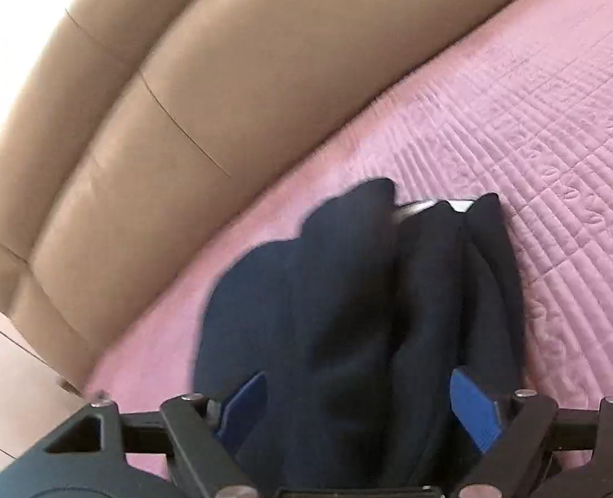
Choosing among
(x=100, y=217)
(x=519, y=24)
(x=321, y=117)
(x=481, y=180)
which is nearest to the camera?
(x=481, y=180)

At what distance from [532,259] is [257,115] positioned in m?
0.528

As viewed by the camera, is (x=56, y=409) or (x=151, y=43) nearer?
(x=151, y=43)

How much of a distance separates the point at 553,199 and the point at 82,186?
2.833ft

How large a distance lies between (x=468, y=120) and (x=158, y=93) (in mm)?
531

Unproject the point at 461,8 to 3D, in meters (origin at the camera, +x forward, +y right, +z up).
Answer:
(0.517, 0.218, 0.368)

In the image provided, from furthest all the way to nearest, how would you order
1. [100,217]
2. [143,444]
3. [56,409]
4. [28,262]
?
[56,409] → [28,262] → [100,217] → [143,444]

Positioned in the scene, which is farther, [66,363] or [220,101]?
[66,363]

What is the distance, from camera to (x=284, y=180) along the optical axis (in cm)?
68.7

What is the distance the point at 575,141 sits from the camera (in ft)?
0.823

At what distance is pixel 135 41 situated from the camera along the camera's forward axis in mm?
641

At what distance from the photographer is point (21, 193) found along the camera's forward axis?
32.86 inches

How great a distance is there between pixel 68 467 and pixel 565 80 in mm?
411

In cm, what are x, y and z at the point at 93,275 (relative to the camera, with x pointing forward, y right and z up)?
(89.3, -50.9, -5.6)

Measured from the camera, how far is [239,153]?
2.263 feet

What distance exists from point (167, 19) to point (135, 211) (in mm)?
371

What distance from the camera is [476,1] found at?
1.663 feet

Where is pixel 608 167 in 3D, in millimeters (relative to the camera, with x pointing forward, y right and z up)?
(215, 194, 58)

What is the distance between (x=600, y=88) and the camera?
0.257 metres

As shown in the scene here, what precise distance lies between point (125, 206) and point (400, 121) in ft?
1.860

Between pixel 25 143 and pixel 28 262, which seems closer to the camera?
pixel 25 143

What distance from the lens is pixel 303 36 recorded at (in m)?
0.577

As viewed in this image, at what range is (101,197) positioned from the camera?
786 mm
